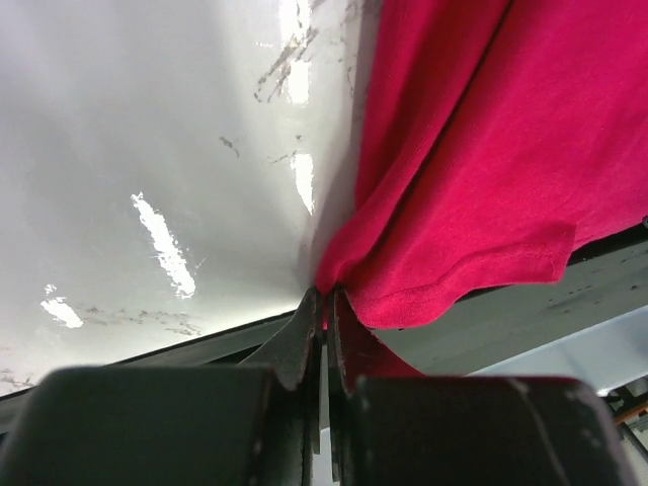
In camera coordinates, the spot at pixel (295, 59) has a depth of 8.3 centimeters.
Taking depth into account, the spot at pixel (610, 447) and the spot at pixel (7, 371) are 15.7 centimeters apart.
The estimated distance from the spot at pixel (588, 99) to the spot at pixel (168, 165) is 11.8 centimeters.
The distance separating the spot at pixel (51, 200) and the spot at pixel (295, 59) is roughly 6.2 centimeters.
